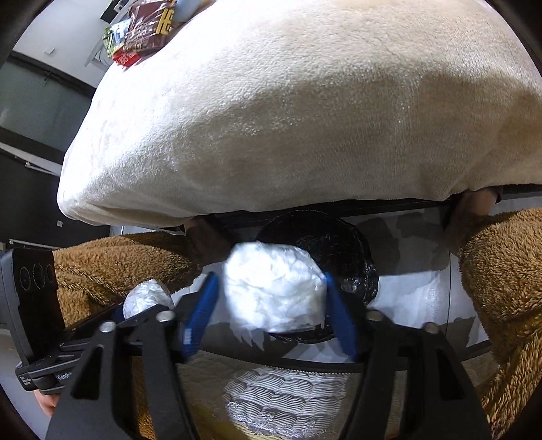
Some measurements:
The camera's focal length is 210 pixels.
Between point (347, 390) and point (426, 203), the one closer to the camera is point (347, 390).
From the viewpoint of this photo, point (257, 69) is 7 centimeters away.
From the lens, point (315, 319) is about 9 centimeters away.
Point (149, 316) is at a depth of 7 centimeters.
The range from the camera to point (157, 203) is 20 centimeters.
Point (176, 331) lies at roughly 7 centimeters from the camera.
